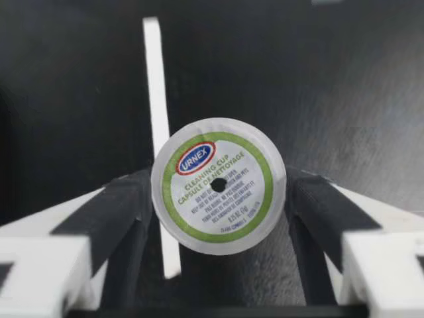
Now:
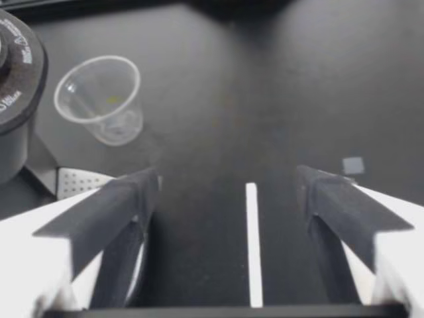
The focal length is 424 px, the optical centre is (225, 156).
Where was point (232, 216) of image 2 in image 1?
[136, 100]
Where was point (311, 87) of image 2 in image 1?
out of view
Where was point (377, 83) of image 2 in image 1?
out of view
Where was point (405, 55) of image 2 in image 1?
out of view
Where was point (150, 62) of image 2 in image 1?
out of view
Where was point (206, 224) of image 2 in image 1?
[92, 115]
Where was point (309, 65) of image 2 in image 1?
out of view
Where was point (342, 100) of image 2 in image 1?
out of view
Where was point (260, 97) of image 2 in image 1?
out of view
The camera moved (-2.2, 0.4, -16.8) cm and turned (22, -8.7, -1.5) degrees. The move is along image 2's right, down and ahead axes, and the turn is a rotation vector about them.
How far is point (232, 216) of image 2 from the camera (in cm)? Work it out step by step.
Same point in image 1: (136, 100)
Lens distortion: small
With the camera's turn undone = (136, 100) rotated by (-22, 8.7, 1.5) degrees = (200, 264)
Disparity in y = 264 − 216 = 48 px
Pixels from centre = 264 − 156 = 108 px
Depth = (focal length × move down − pixels from centre × move ahead) / disparity = (424 × 0.4 − 108 × (-16.8)) / 48 = (169.6 − (-1814.4)) / 48 = 1984 / 48 = 41.3 cm
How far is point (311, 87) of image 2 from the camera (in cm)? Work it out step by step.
Same point in image 1: out of view, so can't triangulate
Depth ≈ 48.7 cm
